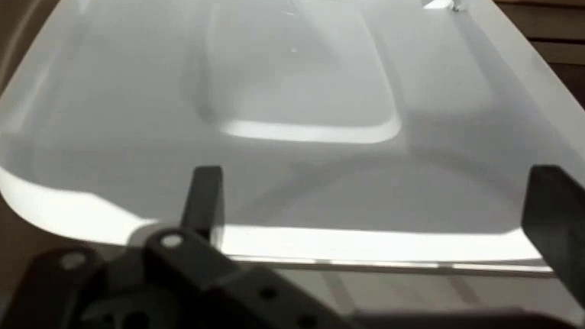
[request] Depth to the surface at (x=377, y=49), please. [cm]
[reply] 35.1 cm
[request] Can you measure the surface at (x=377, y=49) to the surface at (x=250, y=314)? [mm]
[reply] 286 mm
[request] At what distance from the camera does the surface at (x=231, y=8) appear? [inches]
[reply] 14.8 in
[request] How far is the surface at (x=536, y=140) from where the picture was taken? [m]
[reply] 0.286 m
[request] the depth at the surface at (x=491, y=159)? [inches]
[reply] 11.0 in
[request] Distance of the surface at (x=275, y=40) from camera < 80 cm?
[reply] yes
